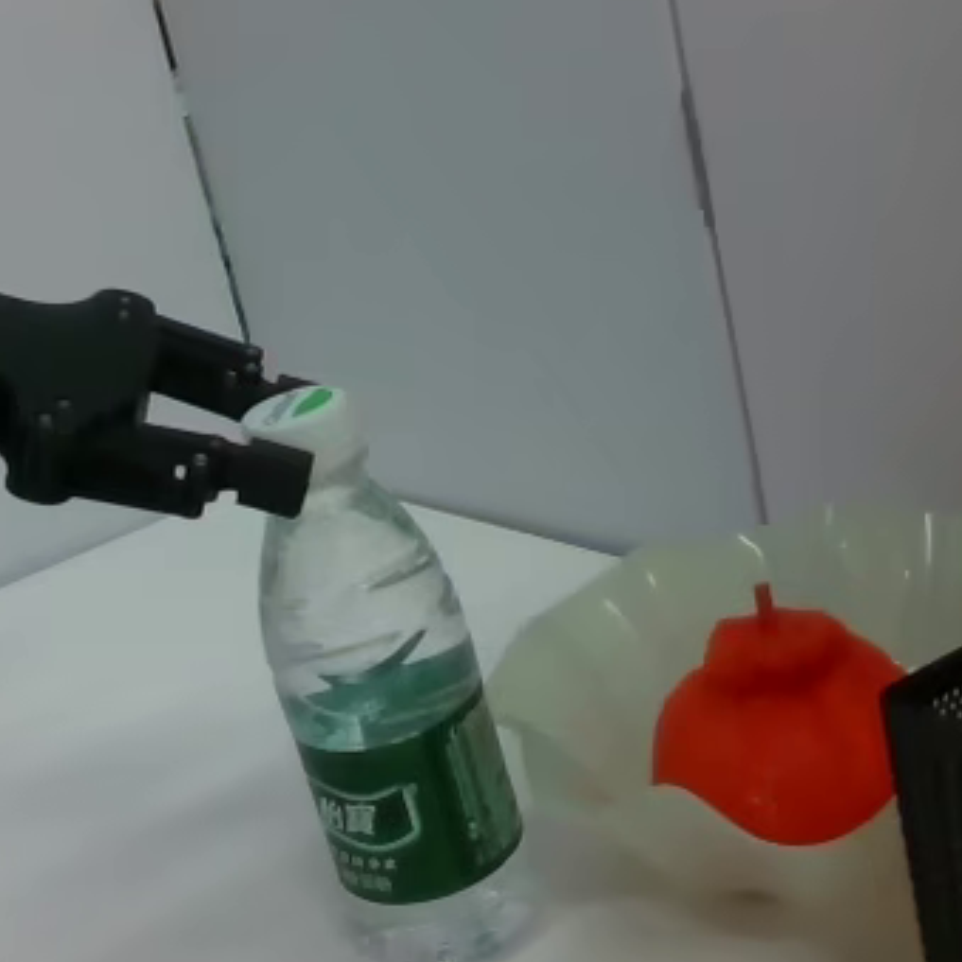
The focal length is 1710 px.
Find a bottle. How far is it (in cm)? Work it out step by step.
Position in the image: (370, 648)
Edge pixels: (285, 708), (473, 650)
Apparent span = √((473 − 285)² + (708 − 650)²) = 197 px
Physical span ≈ 5.8 cm
Depth = focal length × physical span ÷ apparent span = 1710 × 5.8 ÷ 197 = 50.3 cm
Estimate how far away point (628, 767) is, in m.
0.584
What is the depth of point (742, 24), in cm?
63.0
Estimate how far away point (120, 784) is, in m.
0.704
